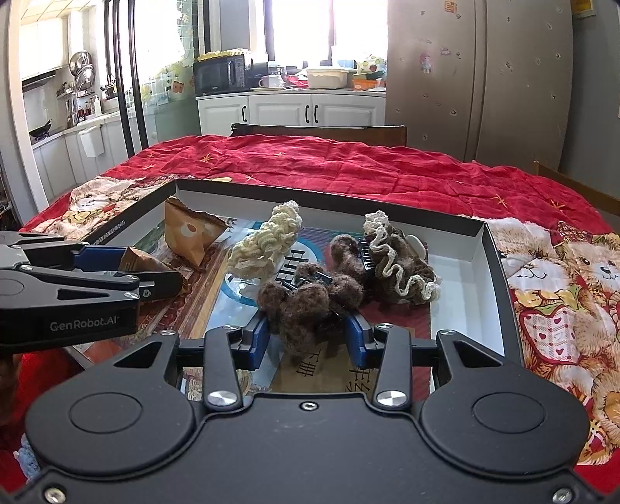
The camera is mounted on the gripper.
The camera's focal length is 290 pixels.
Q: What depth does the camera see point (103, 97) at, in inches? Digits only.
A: 101.8
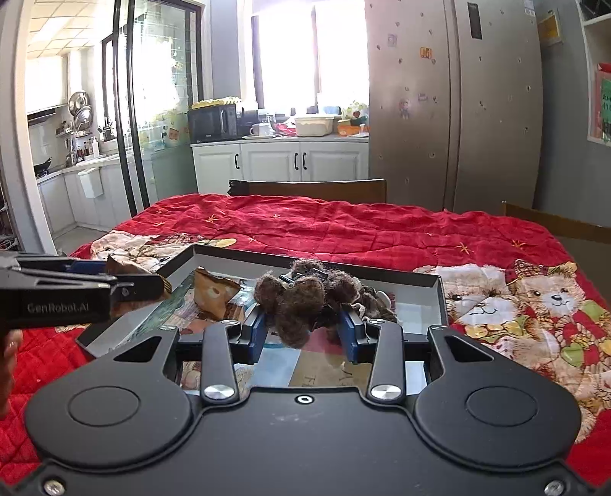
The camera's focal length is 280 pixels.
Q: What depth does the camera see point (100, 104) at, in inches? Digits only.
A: 108.6
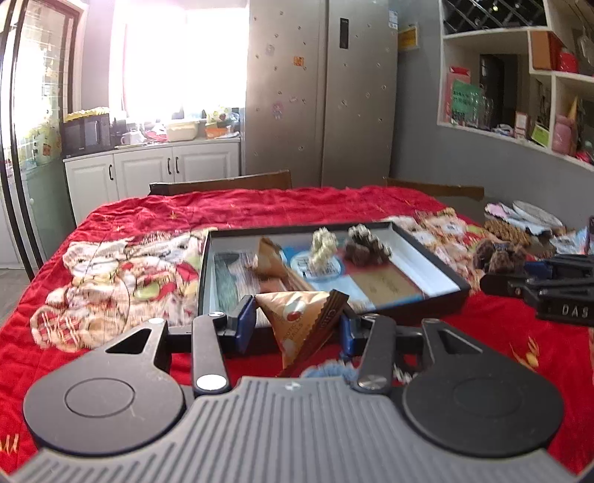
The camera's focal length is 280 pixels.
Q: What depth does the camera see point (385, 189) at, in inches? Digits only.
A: 30.7
